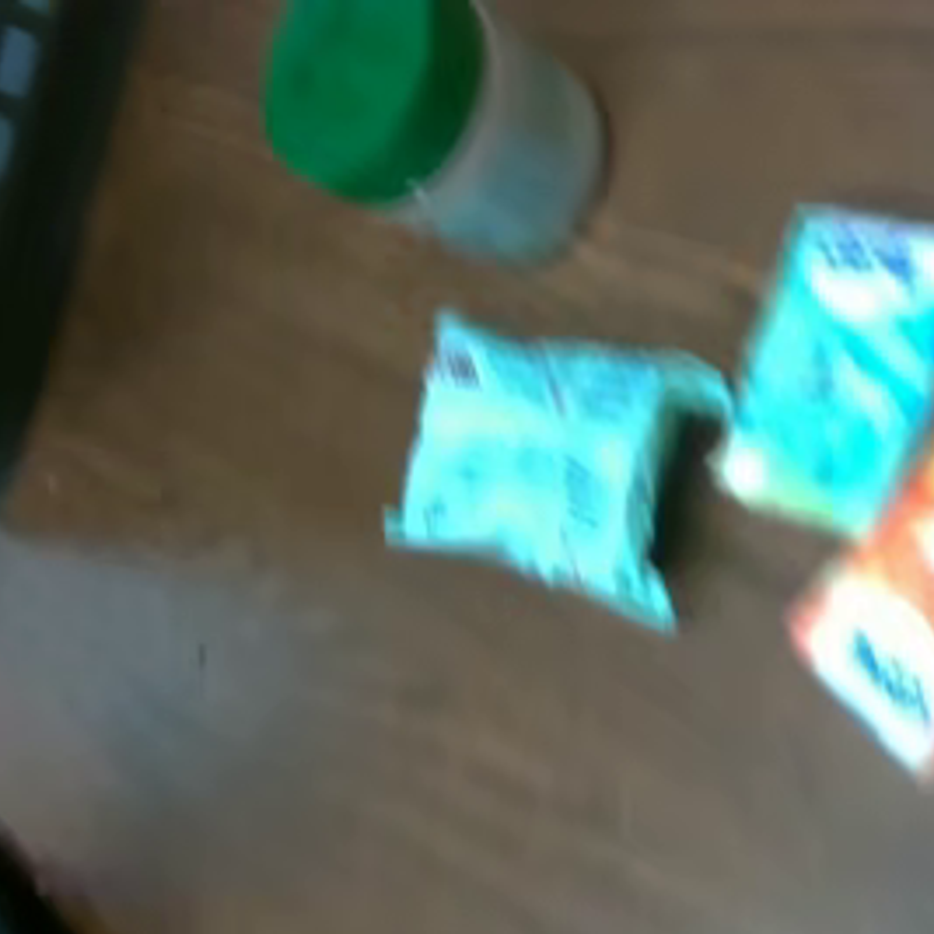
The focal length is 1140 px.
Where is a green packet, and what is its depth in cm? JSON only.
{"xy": [550, 414], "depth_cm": 32.9}
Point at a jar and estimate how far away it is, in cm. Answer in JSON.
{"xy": [435, 120], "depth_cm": 30.2}
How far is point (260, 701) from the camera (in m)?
0.447
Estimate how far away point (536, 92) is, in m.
0.326
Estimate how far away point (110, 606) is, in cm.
51.2
